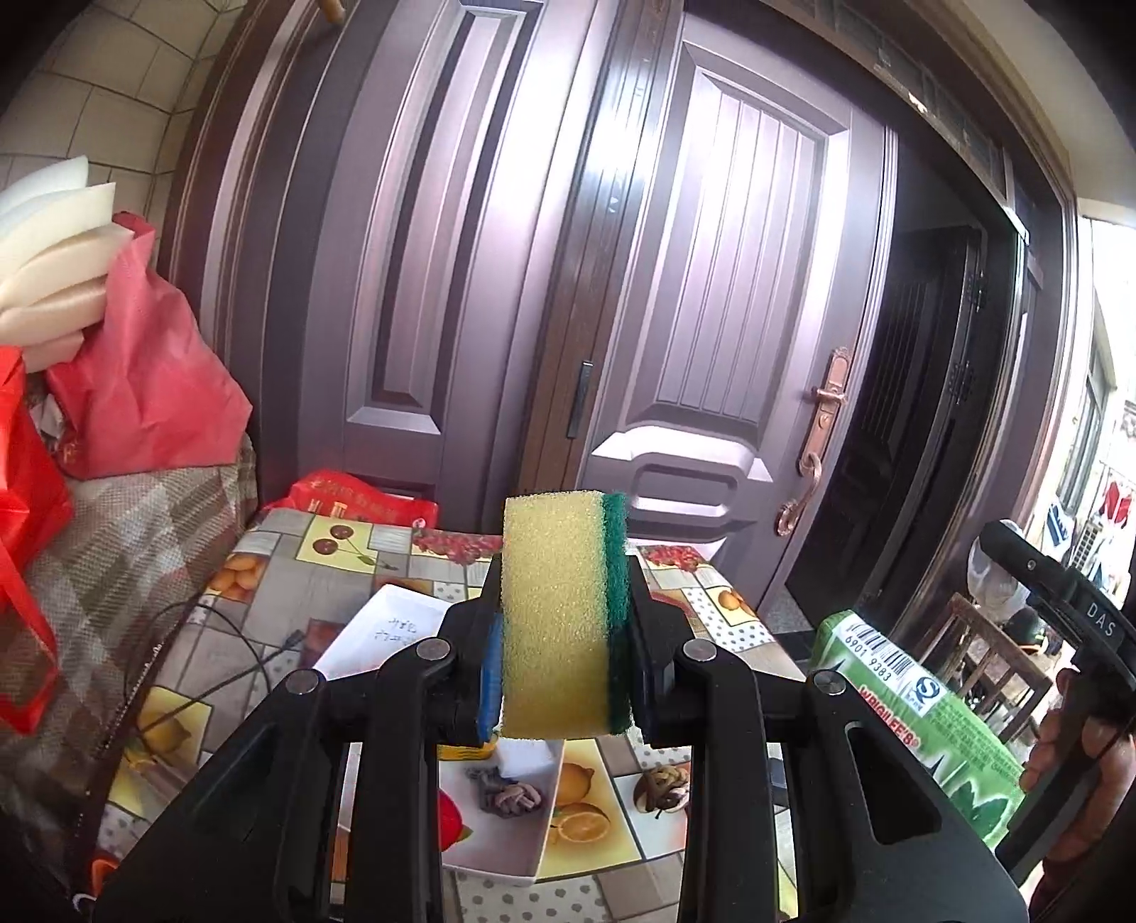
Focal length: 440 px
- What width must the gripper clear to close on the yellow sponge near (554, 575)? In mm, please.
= 22
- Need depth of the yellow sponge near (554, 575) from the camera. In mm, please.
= 94
